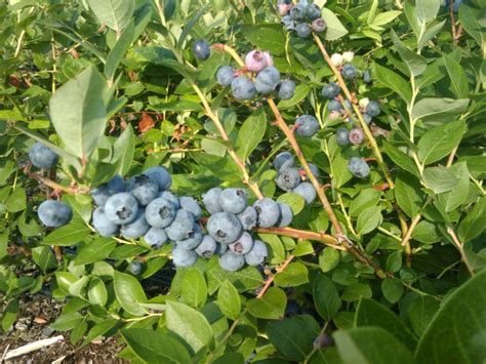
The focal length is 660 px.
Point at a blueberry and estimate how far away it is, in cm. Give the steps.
Position in the image: (121, 208)
Edges: (105, 211), (137, 204)
Apparent size = sqrt((137 - 105)^2 + (211 - 204)^2) = 33 px
True size ≈ 1.5 cm
Depth = focal length * true size / apparent size = 660 * 1.5 / 33 = 30.0 cm
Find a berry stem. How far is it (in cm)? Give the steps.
Position in the image: (356, 111)
Edges: (313, 33), (393, 187)
Apparent size = sqrt((393 - 313)^2 + (187 - 33)^2) = 174 px
True size ≈ 11.0 cm
Depth = focal length * true size / apparent size = 660 * 11.0 / 174 = 41.7 cm
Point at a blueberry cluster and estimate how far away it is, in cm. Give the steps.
Position in the image: (241, 226)
Edges: (237, 270), (243, 190)
Apparent size = sqrt((243 - 237)^2 + (270 - 190)^2) = 80 px
True size ≈ 4.0 cm
Depth = focal length * true size / apparent size = 660 * 4.0 / 80 = 33.0 cm
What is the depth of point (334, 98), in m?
0.47
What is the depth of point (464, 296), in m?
0.21
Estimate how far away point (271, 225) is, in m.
0.34
